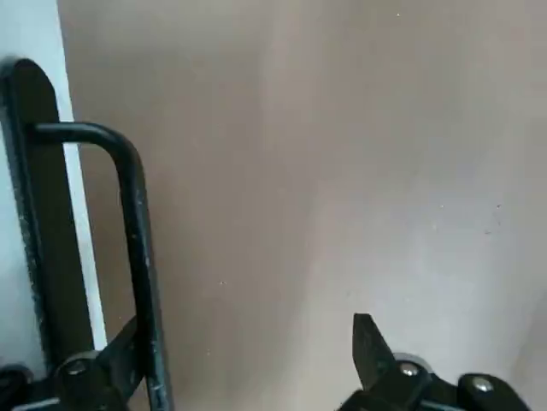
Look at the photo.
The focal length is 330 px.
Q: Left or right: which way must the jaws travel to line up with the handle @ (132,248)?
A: left
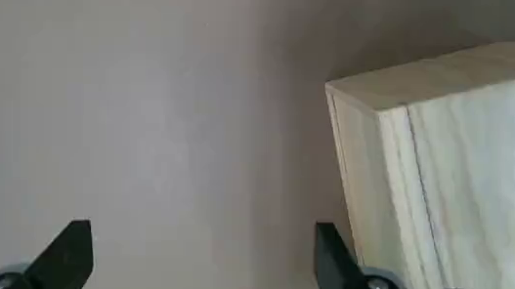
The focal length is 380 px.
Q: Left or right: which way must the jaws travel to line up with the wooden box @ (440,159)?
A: right
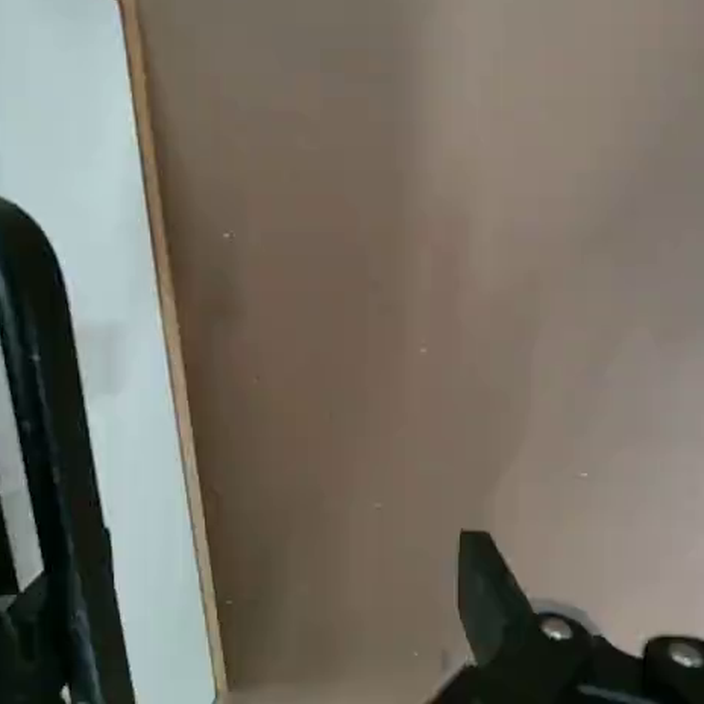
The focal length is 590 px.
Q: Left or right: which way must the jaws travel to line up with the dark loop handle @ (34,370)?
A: left
